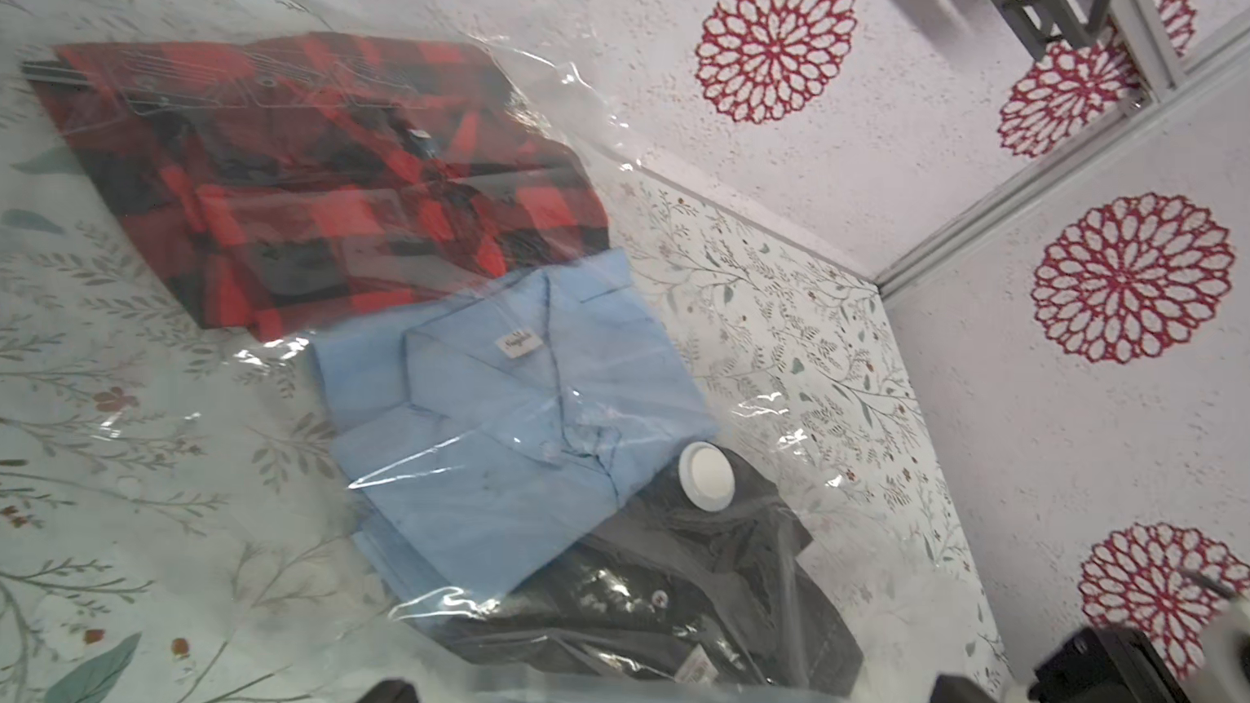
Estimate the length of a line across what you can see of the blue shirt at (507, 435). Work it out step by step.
Real span ≈ 26.5 cm
Opposite edges: (350, 477), (695, 385)
Span in pixels = sqrt((695 - 350)^2 + (477 - 385)^2) = 357 px
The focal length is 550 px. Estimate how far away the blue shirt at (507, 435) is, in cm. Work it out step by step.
Depth = focal length * real span / span in pixels = 550 * 26.5 / 357 = 40.8 cm
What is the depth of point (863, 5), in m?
0.54
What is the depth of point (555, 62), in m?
0.53
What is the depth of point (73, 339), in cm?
25.8
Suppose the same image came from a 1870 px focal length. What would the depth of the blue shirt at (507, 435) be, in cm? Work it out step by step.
Depth = focal length * real span / span in pixels = 1870 * 26.5 / 357 = 138.8 cm
